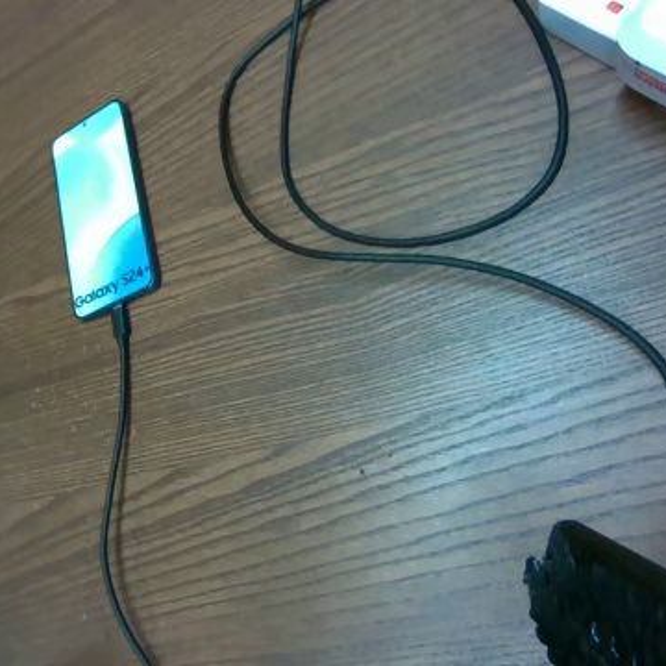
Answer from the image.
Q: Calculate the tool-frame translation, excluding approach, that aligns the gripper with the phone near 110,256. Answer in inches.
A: 4.2 inches to the left, 2.3 inches down
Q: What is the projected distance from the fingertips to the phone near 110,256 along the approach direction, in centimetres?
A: 33.8 centimetres
